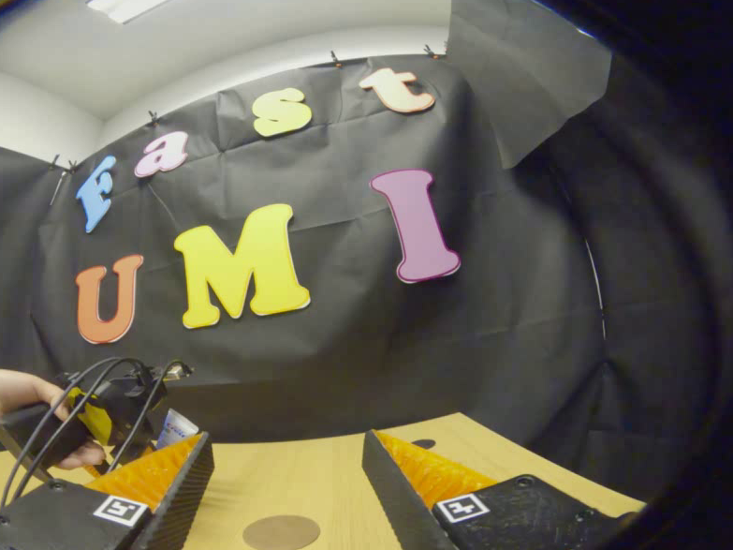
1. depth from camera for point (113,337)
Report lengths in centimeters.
Maybe 66.4 cm.
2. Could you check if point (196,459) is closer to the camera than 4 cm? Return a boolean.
False
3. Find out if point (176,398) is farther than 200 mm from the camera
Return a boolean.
True
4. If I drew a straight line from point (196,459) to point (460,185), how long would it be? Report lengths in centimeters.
Estimated: 77.3 cm.
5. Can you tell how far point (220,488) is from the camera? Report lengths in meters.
That's 0.345 m.
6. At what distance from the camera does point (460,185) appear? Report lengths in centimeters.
70.6 cm or so.
